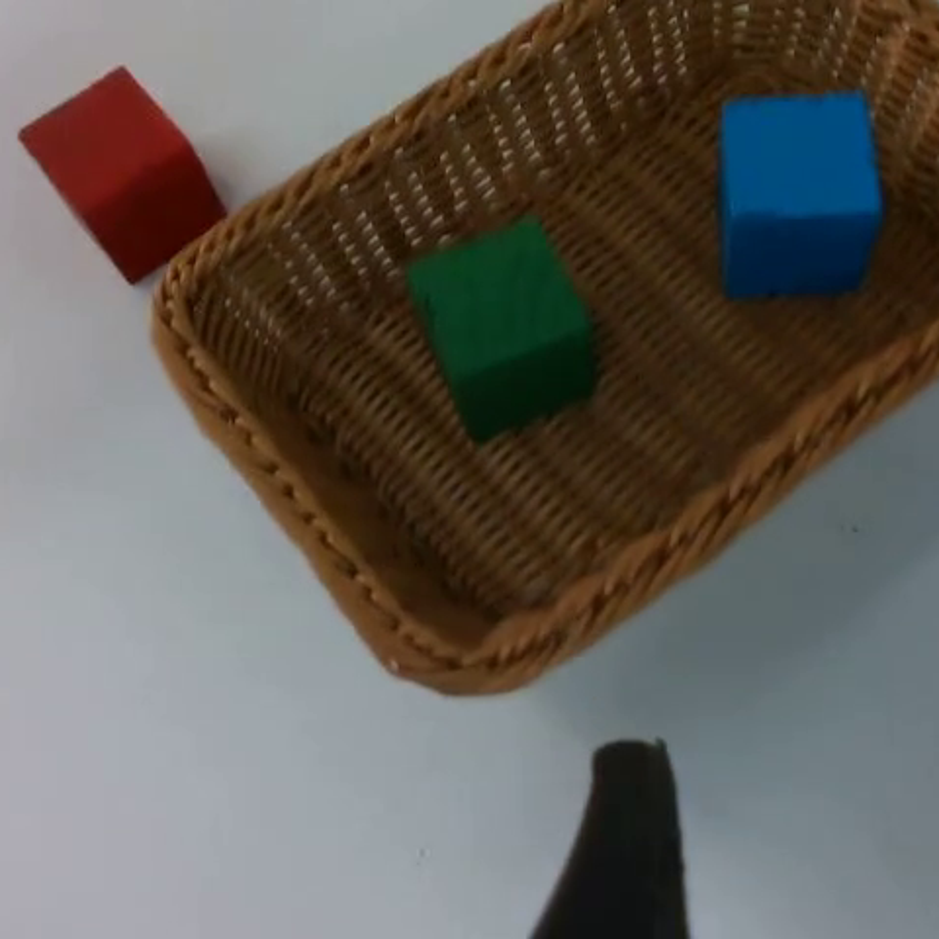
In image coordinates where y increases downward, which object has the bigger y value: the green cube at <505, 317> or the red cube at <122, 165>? the green cube
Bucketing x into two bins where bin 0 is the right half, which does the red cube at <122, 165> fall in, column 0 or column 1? column 1
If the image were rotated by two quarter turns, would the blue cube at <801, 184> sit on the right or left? left
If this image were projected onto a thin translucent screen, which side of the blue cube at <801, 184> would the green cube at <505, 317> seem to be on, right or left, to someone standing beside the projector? left
